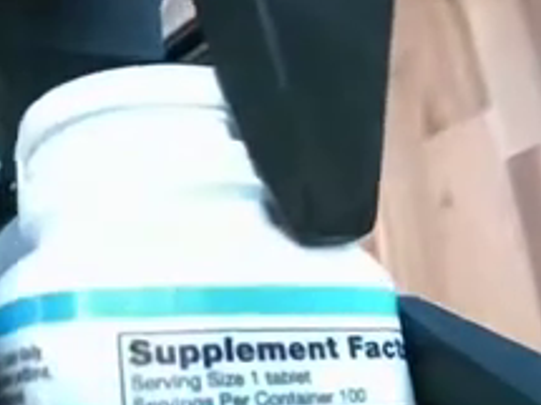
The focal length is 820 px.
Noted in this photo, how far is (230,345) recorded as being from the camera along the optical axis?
0.084 m

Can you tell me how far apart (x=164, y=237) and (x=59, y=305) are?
0.044 feet

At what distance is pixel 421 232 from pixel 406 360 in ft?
1.353

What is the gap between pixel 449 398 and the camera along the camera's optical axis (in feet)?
0.306

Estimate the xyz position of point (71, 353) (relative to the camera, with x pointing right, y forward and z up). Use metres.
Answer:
(-0.020, 0.082, -0.016)

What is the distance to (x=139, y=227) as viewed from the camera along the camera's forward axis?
0.289ft

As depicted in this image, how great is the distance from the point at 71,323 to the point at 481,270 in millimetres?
408

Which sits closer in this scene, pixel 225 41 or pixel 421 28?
pixel 225 41

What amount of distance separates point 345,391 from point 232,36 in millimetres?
42

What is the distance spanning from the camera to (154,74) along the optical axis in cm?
9.9

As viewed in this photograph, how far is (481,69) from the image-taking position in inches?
20.89

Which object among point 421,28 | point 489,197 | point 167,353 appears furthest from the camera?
point 421,28

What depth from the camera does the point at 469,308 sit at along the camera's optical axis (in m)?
0.463

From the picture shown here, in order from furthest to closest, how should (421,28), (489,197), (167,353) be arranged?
(421,28), (489,197), (167,353)

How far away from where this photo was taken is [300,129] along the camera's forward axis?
0.095 metres

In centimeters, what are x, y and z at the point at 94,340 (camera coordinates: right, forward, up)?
(-1.8, 8.2, -1.4)

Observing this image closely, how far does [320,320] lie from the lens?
0.090m

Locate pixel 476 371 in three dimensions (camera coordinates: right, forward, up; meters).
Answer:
(0.020, 0.089, -0.017)

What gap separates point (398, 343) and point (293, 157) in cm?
2.5

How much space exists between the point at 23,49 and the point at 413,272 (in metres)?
0.383

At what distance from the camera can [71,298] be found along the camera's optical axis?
3.27 inches

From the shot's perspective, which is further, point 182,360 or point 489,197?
point 489,197
